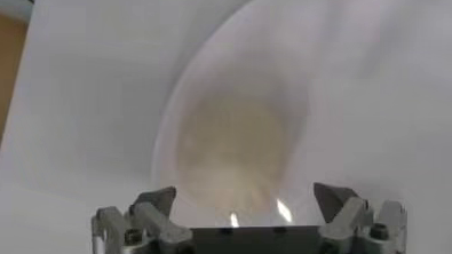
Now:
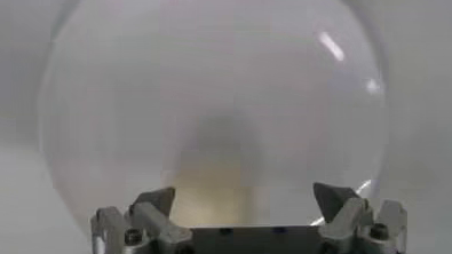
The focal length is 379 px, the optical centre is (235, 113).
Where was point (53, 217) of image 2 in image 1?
out of view
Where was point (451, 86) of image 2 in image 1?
out of view
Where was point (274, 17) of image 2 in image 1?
out of view
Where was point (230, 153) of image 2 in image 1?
hidden
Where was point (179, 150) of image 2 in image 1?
[310, 221]
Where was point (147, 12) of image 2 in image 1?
[293, 46]
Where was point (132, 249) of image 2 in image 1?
on the gripper
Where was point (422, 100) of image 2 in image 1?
out of view
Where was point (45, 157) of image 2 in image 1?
hidden
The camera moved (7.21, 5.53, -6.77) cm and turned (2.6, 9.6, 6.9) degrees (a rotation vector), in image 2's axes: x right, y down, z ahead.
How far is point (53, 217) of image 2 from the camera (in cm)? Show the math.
In image 1: out of view, so can't triangulate
Depth: about 34.0 cm
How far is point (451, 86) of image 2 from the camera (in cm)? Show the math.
In image 1: out of view, so can't triangulate
Depth: about 40.2 cm
